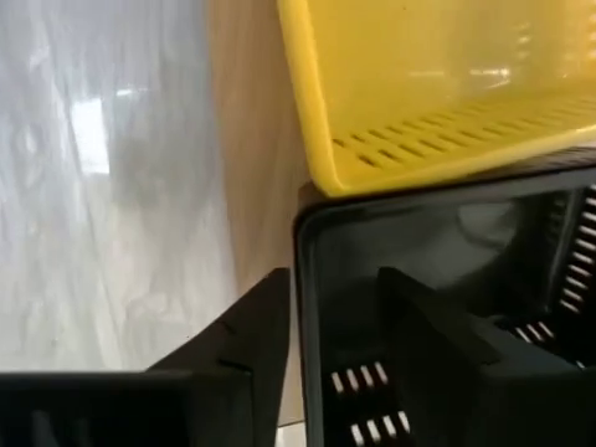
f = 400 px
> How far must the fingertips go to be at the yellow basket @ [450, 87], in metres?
0.141 metres
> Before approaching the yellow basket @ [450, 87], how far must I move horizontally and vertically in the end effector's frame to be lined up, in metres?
right 0.062 metres, then up 0.049 metres
